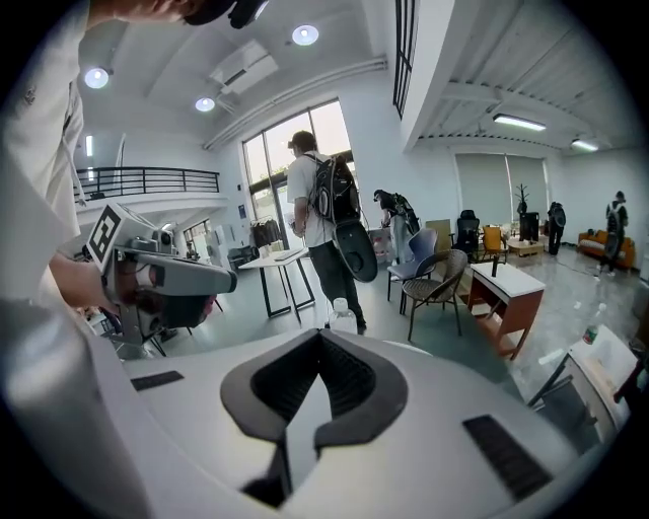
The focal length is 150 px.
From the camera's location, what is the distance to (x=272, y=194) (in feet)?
14.944

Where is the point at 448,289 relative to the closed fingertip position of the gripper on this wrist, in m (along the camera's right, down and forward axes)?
(0.994, 0.218, 0.863)

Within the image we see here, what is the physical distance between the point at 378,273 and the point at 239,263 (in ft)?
14.070

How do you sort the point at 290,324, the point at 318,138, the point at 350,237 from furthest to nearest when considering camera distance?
the point at 318,138, the point at 290,324, the point at 350,237

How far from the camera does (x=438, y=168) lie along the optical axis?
2.678 metres

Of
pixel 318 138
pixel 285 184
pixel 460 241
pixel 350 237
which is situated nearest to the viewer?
pixel 350 237

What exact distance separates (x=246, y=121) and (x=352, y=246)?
5.029 meters

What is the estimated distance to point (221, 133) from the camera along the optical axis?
3519 millimetres

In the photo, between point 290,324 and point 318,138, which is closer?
point 290,324

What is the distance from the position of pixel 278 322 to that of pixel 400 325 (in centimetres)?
137.5

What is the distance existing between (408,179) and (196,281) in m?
3.941

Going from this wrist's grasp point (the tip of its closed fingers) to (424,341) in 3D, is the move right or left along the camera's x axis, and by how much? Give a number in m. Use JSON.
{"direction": "right", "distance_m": 0.892}

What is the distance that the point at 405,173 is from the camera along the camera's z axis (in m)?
2.988

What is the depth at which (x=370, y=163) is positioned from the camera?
3.198 metres

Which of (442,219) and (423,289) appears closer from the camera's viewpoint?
(423,289)

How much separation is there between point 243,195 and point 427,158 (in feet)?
17.294

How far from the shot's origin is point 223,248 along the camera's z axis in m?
4.944

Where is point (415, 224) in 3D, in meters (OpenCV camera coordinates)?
(1.661, -0.523, 2.430)

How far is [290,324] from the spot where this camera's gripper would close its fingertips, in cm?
179.8

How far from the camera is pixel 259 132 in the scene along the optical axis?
4.025 metres

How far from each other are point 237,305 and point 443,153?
17.086 feet

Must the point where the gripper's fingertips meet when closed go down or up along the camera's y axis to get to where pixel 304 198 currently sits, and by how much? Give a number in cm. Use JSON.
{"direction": "up", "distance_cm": 46.4}

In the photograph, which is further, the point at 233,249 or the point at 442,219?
the point at 233,249

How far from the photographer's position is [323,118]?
3.395m

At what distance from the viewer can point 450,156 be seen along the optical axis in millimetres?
2481

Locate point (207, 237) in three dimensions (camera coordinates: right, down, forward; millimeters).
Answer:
(-4323, -633, 5094)

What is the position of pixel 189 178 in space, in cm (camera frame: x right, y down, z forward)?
(-415.8, -238.7, 368.9)
